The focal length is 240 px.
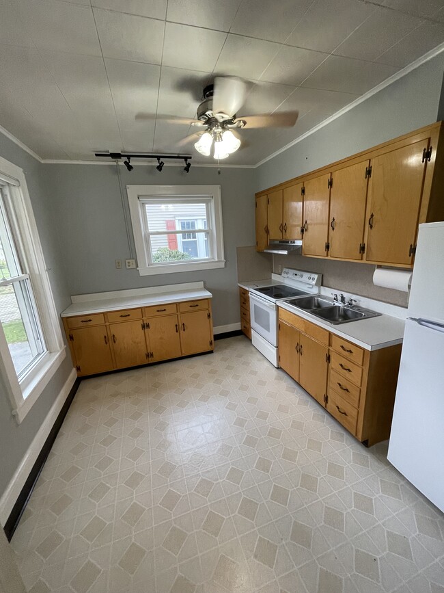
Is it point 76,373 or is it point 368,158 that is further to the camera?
point 76,373

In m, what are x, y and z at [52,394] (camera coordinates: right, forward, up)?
(-1.56, 2.18, -0.91)

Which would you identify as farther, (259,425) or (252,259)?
(252,259)

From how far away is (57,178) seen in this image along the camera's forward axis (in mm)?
2750

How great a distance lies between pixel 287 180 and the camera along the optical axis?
281cm

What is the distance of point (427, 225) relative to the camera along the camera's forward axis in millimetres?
1210

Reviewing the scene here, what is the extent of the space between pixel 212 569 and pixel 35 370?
1946mm

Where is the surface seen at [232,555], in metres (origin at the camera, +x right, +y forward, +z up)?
(0.05, 1.22, -1.33)

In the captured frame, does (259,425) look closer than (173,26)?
No

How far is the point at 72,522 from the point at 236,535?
0.97 metres

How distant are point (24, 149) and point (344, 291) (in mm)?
3419

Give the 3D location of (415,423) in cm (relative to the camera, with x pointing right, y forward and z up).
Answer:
(113, 137, -73)

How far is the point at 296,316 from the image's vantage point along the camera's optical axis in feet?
7.59

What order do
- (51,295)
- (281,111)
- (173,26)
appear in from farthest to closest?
1. (51,295)
2. (281,111)
3. (173,26)

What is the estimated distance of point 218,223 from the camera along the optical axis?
341 cm

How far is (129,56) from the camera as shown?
48.7 inches

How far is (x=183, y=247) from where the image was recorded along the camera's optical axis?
3422mm

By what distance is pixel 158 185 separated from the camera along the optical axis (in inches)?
121

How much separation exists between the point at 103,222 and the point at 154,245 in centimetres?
67

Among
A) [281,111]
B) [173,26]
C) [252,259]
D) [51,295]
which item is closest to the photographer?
[173,26]

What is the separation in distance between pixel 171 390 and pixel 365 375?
6.17 feet

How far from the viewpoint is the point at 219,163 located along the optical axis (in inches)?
127

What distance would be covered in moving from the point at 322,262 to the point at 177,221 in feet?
6.54
